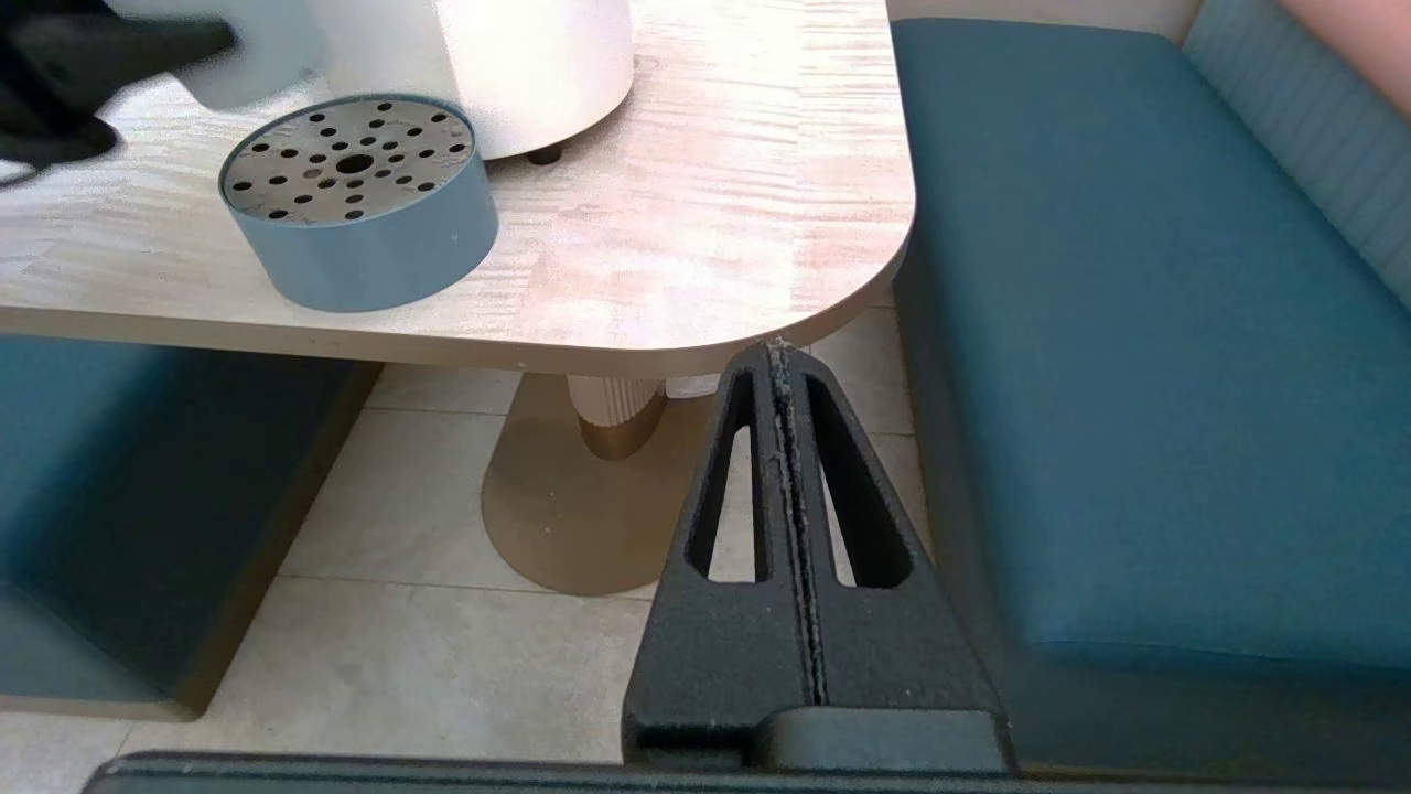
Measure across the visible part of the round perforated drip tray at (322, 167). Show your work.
Actual size ~ 11.4 cm
Edge pixels: (222, 190), (471, 134)
Size in the image = sqrt((471 - 222)**2 + (190 - 134)**2) = 255 px
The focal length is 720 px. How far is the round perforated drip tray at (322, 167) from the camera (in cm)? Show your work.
Depth = focal length * actual size / size in the image = 720 * 11.4 / 255 = 32.2 cm
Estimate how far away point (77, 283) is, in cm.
34.5
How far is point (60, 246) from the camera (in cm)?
36.3
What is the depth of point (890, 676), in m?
0.07
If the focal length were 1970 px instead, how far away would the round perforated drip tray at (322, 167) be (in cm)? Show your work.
Depth = focal length * actual size / size in the image = 1970 * 11.4 / 255 = 88.1 cm
